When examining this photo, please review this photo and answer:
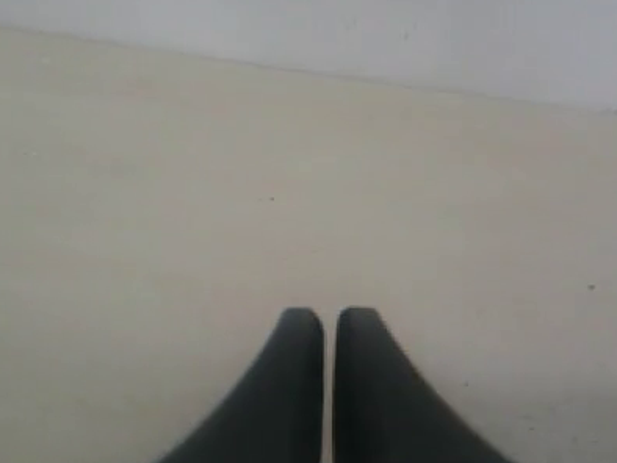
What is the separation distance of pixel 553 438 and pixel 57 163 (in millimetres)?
334

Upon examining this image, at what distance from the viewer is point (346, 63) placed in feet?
2.20

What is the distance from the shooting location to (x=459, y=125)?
63.3 centimetres

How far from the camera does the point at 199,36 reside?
653 mm

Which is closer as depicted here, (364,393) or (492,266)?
(364,393)

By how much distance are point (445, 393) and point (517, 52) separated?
15.37 inches

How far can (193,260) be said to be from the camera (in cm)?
43.3

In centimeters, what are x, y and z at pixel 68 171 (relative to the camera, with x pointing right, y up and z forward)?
(-15.0, 3.8, 48.8)

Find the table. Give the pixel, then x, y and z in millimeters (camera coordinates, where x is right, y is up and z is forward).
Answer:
(72, 168), at (-149, 40, 492)

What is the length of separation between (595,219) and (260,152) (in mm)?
241

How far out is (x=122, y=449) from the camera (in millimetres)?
326

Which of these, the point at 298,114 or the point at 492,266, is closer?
the point at 492,266

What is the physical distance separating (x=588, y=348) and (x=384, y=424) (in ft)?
1.22

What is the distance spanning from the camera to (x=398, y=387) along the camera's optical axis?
0.297ft

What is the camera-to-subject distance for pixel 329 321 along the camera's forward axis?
11.0cm

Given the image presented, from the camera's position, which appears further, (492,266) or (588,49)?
(588,49)

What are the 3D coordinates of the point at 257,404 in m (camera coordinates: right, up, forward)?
(-0.006, -0.019, 0.086)

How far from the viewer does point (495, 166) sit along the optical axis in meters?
0.58
